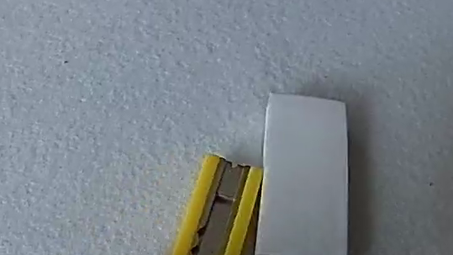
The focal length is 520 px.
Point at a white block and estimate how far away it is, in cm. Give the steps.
Pixel: (302, 204)
Edge pixels: (262, 180), (347, 187)
Span in the image = sqrt((347 - 262)^2 + (187 - 180)^2) = 85 px
Real span ≈ 2.3 cm
Distance = focal length * real span / span in the image = 520 * 2.3 / 85 = 14.1 cm
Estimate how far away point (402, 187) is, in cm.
14.3
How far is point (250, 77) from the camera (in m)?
0.162
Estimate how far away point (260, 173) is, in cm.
14.0
